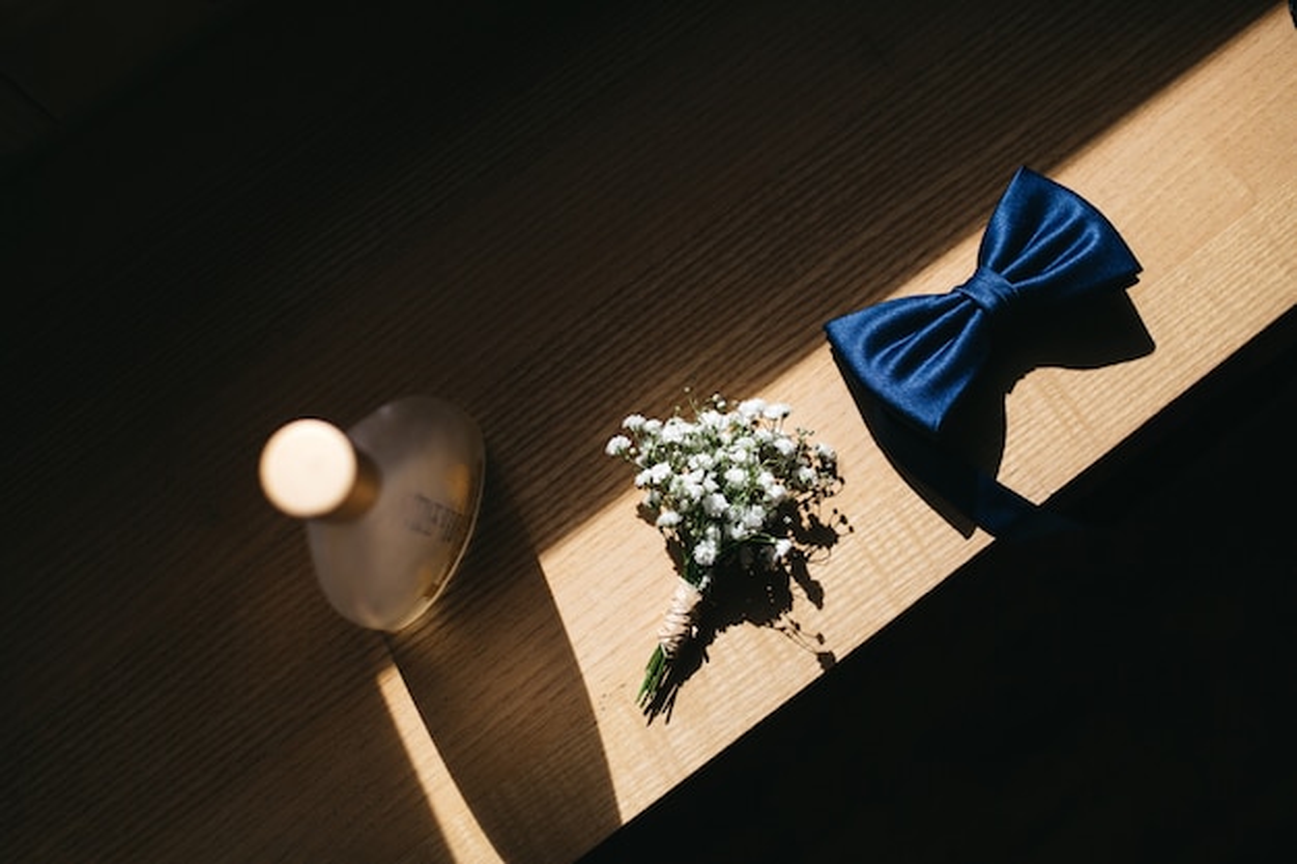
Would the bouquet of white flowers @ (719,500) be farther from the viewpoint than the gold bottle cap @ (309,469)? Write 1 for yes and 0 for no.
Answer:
1
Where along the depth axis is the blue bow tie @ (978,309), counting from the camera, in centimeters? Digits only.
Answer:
48.0
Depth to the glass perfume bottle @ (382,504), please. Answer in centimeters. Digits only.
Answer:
43.5
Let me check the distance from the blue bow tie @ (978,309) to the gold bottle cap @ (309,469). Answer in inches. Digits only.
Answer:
9.8
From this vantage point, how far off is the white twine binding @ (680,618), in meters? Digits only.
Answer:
0.474
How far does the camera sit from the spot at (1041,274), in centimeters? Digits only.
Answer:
48.3
